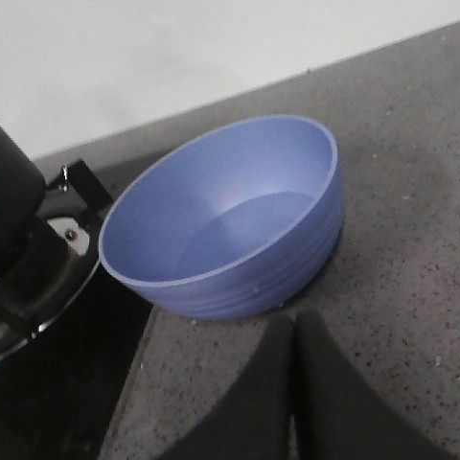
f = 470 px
Right or left: which way to slide the gripper toward the light-blue bowl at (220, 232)?
(A) right (B) left
=> B
Distance from the jaw tips to the light-blue bowl along the approach axis?
(A) 102 mm (B) 213 mm (C) 49 mm
=> B
